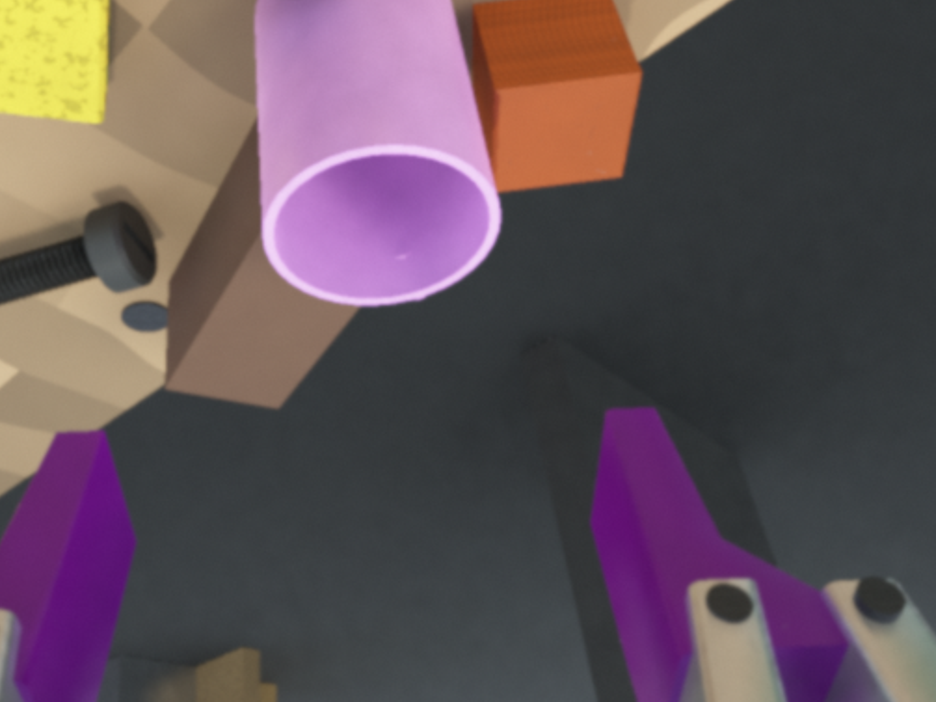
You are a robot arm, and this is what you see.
**Question:** how far ahead of the gripper tips is the coin at column 146, row 317 along its axis
**Answer:** 29.8 cm

**Question:** How far ahead of your fingertips is the block at column 242, row 302, counting only the way the gripper faces?
**Answer:** 22.0 cm

**Question:** How far is the bolt at column 99, row 252 from the end of the gripper fingers?
**Answer:** 29.0 cm

**Question:** how much left or right till im lined up with the cube at column 553, row 88
**Answer:** Right 6.5 cm

**Question:** In 3D, how far are the fingertips from the mug at column 365, row 97?
**Answer:** 16.7 cm

**Question:** What direction, left or right, puts the gripper in line with the block at column 242, row 302?
**Answer:** Left

**Question:** Sideways, where's the coin at column 146, row 317 compared to the fingertips?
**Answer:** Left 11.3 cm

**Question:** Say how far the tool tip is from the surface at column 293, row 82.
**Answer:** 18.7 cm

